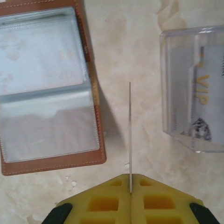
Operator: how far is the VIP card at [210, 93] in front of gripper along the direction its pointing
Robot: roughly 7.9 centimetres
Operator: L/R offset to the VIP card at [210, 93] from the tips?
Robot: right: 6.7 centimetres
